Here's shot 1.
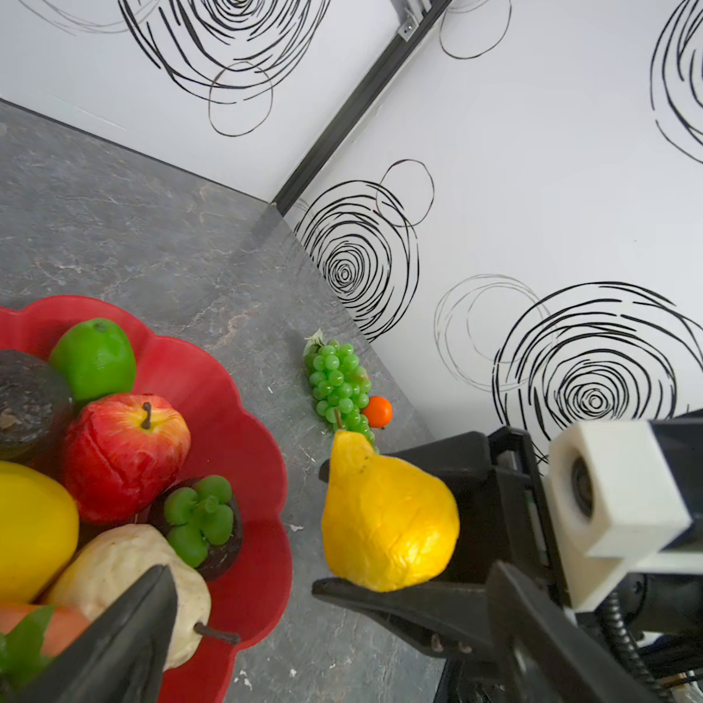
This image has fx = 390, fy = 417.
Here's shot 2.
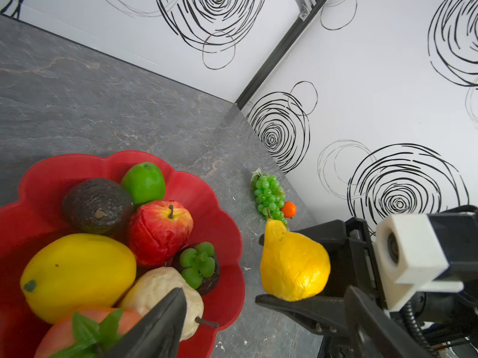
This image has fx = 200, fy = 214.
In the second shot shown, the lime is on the left.
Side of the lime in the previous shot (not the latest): left.
